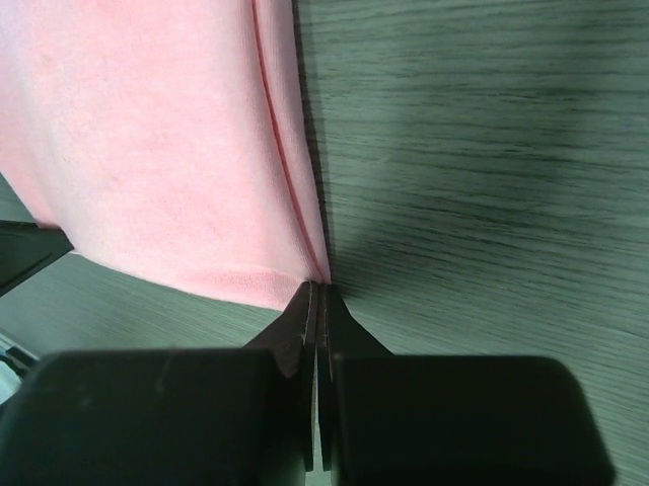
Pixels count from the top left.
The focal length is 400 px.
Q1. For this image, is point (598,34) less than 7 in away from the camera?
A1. Yes.

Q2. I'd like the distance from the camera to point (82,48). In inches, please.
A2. Roughly 5.5 in.

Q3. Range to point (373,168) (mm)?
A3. Roughly 117 mm.

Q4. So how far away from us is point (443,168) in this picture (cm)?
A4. Roughly 10.6 cm.

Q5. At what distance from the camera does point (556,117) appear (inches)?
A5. Roughly 3.4 in.

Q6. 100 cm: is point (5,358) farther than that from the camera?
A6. No.

